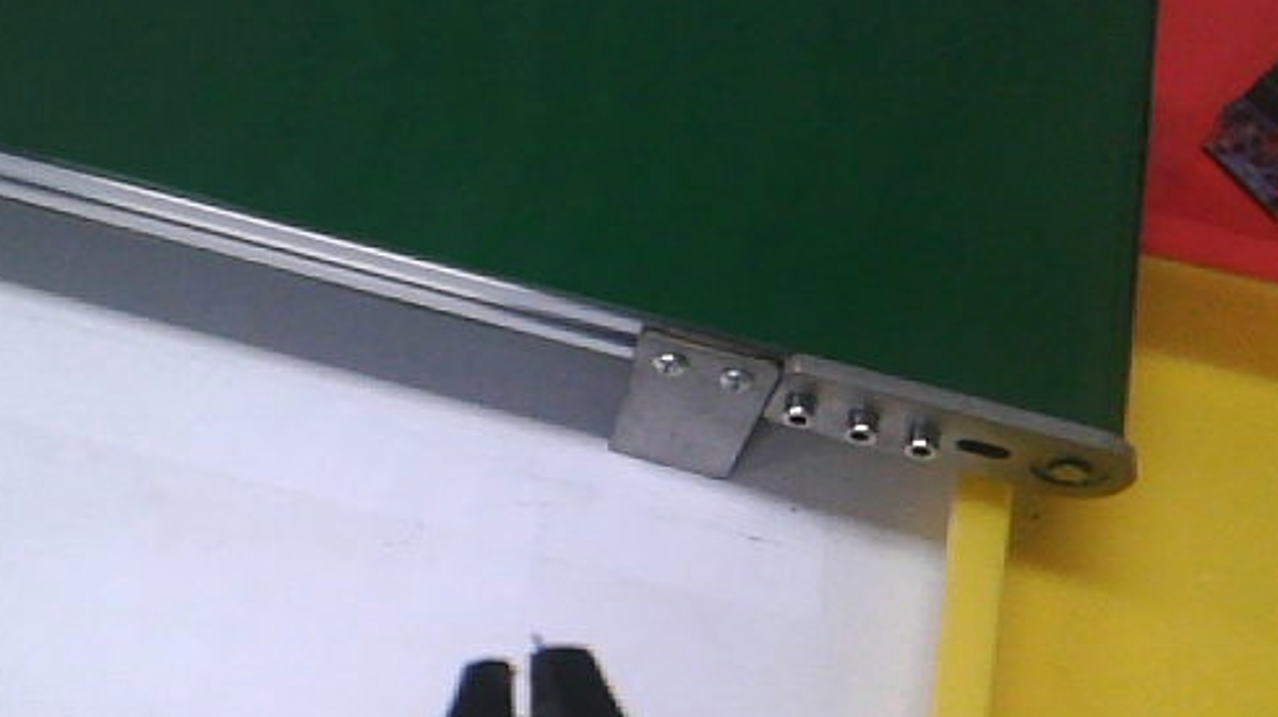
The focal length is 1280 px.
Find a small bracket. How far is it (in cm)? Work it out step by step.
Position in the image: (695, 397)
Endpoints: (630, 388), (754, 422)
Apparent span = √((754 − 630)² + (422 − 388)²) = 129 px
Actual span ≈ 3.1 cm
Depth = focal length × actual span / apparent span = 1280 × 3.1 / 129 = 30.8 cm
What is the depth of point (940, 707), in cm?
30.5
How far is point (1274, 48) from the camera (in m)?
0.422
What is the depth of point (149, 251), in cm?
37.6
